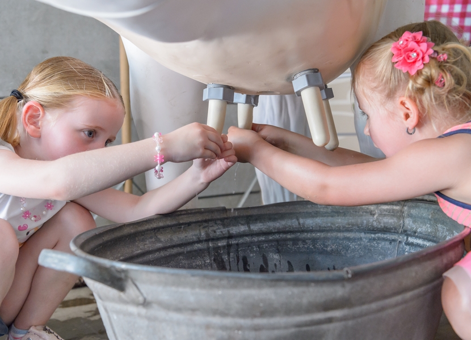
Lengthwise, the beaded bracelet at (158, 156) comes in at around 0.08 meters.
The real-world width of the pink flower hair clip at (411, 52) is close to 0.07 meters.
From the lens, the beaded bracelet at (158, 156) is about 1.24 meters away.
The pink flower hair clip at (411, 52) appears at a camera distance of 1.25 meters.
